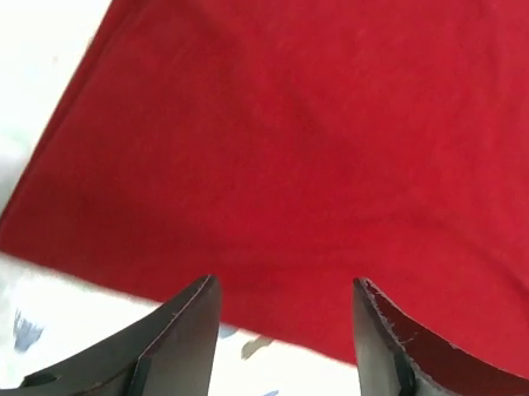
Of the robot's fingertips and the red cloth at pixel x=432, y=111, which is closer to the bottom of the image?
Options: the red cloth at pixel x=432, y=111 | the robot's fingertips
the robot's fingertips

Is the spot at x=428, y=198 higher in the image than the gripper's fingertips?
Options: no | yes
yes

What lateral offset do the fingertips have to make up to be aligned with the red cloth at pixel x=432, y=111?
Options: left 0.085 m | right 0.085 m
right 0.085 m

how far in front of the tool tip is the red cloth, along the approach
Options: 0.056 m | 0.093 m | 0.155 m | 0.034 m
0.155 m

